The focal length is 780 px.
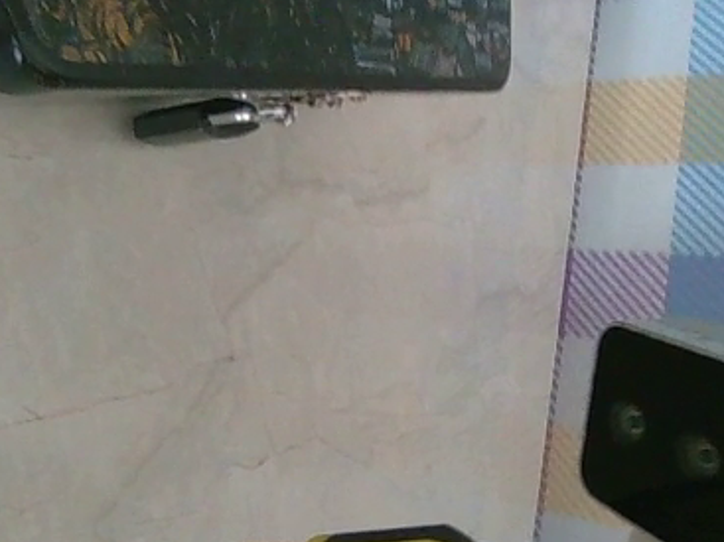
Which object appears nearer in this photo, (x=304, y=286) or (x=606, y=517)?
(x=304, y=286)

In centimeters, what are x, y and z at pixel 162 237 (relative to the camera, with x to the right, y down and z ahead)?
(-7.2, -1.2, 27.4)

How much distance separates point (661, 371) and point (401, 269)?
0.284m

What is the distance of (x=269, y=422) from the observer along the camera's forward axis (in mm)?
340

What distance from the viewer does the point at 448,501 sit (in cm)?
53.5

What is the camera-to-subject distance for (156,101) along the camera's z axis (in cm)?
25.7

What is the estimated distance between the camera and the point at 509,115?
58.7 centimetres

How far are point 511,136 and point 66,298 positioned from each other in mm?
425

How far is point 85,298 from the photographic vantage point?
244 mm

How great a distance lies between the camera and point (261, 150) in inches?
12.73

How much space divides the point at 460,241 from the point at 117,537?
32.0cm

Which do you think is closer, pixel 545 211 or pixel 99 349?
pixel 99 349

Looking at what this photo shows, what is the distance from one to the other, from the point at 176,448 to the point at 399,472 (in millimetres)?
204

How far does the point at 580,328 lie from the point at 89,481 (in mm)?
631

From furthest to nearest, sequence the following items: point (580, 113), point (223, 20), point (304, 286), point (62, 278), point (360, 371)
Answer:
point (580, 113) > point (360, 371) > point (304, 286) > point (62, 278) > point (223, 20)

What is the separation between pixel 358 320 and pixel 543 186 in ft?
1.055

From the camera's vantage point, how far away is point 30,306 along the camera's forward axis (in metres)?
0.225

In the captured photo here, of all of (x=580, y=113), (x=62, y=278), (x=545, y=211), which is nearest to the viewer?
(x=62, y=278)

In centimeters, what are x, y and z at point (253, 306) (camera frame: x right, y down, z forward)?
(-4.6, 1.5, 32.4)

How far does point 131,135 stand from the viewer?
258 mm

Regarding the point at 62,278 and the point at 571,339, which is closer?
the point at 62,278

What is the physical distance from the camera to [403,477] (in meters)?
0.467

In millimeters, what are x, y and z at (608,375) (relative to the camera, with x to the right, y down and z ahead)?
(54, 23, 179)
